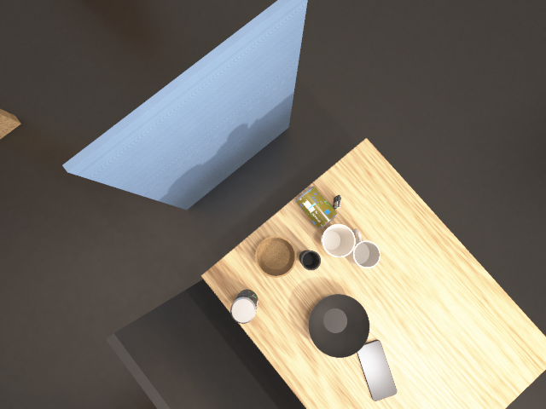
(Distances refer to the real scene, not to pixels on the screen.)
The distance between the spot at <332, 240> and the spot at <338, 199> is 0.132 meters.
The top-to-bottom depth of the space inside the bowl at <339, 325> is 0.048 meters.
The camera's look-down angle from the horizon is 84 degrees.
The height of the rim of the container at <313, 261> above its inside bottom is 0.085 meters.
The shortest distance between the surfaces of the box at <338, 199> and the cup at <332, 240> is 0.055 meters.
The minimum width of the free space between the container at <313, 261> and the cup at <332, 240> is 0.021 meters.
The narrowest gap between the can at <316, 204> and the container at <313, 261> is 0.066 meters.
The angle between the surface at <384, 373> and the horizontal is 0 degrees.
